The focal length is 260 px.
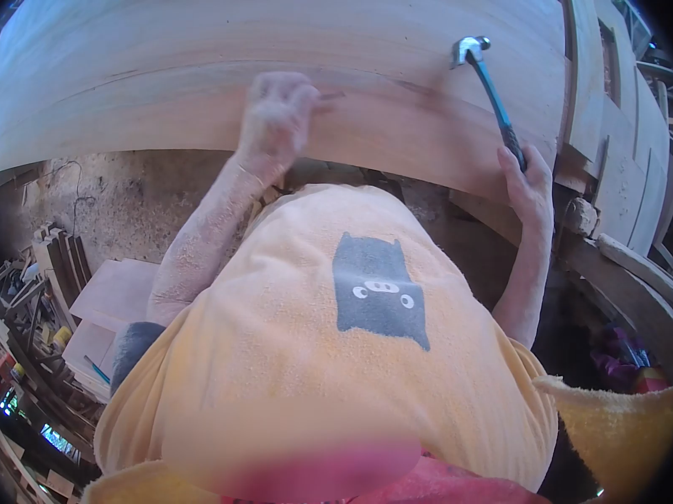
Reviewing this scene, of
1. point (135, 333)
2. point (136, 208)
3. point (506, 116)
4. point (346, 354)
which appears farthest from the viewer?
point (136, 208)

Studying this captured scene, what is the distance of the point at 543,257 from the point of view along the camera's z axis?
0.28 metres

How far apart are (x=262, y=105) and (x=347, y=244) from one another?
0.619 ft

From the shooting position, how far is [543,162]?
0.26 metres

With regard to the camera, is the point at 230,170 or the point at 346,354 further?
the point at 230,170

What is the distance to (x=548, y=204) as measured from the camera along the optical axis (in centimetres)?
26.6

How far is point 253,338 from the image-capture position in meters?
0.15

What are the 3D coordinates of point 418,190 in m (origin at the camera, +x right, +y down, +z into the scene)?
(0.448, -0.333, 1.341)

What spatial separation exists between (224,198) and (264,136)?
90 mm

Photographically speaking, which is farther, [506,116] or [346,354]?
[506,116]

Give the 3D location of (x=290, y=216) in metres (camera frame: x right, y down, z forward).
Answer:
(-0.048, -0.037, 0.263)

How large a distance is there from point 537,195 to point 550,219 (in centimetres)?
4.2

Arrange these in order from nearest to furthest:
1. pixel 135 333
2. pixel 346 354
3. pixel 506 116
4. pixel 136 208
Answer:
pixel 346 354 → pixel 135 333 → pixel 506 116 → pixel 136 208

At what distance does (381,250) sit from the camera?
0.767 ft

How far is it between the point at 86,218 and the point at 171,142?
1782 mm

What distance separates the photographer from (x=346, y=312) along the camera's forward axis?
170 millimetres

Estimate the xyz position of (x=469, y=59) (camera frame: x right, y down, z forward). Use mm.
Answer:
(188, -262, 246)

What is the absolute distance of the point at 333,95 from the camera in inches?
11.81

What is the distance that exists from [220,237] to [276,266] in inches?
5.67

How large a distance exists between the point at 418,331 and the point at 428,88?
322 mm

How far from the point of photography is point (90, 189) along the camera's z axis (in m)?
1.11

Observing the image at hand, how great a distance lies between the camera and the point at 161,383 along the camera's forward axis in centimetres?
12.6
